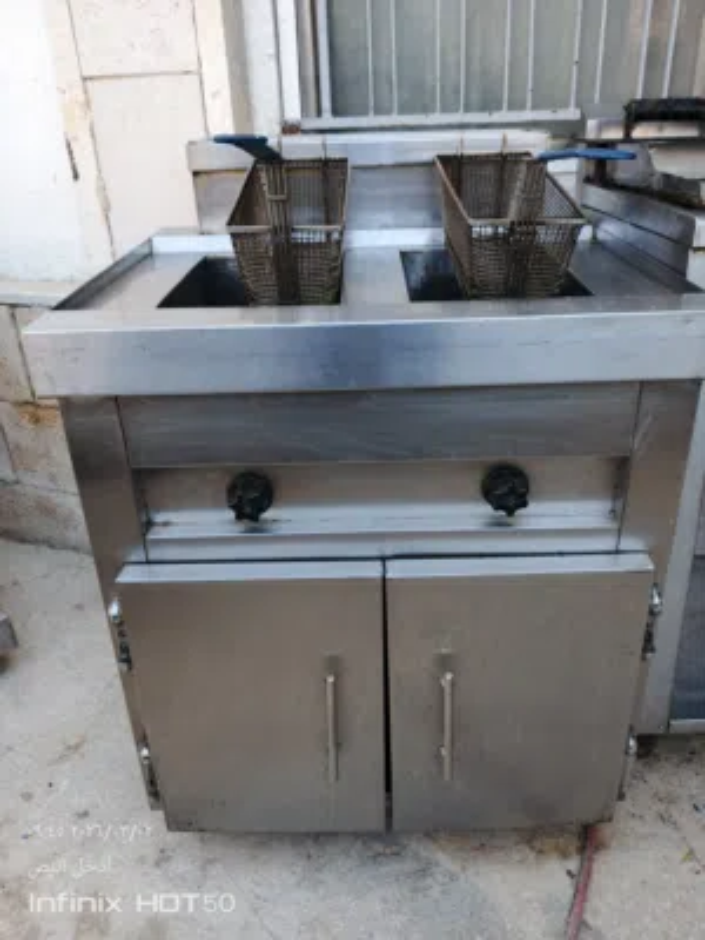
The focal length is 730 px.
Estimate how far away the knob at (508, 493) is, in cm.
105.1
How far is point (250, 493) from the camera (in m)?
1.040
